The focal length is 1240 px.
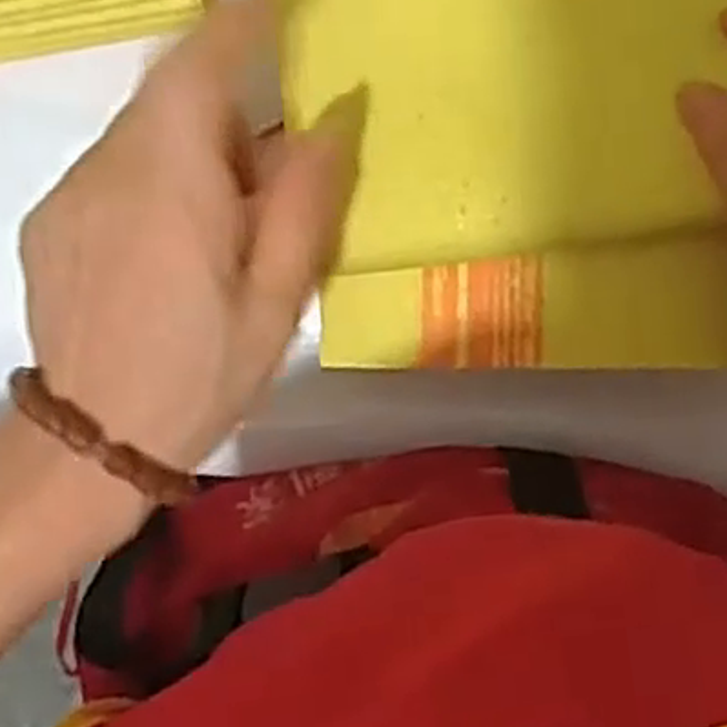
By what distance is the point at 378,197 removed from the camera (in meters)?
0.39

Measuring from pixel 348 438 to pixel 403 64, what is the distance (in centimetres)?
15.2

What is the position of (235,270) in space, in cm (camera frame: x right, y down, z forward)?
(-3.3, -2.4, 32.3)

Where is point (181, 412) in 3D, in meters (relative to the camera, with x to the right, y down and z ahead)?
(-0.046, 0.012, 0.324)

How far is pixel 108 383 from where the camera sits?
324mm

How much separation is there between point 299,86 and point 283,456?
15.1 centimetres

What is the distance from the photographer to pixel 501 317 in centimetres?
41.5

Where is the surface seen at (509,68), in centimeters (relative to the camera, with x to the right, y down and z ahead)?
(4.7, -9.5, 39.3)

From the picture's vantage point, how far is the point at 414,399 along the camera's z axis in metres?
0.48

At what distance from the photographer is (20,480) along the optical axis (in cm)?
33.0

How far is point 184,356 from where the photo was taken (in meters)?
0.32

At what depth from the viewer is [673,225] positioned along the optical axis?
392mm

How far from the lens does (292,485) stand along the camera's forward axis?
452 millimetres

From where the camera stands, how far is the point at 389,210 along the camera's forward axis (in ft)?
1.27
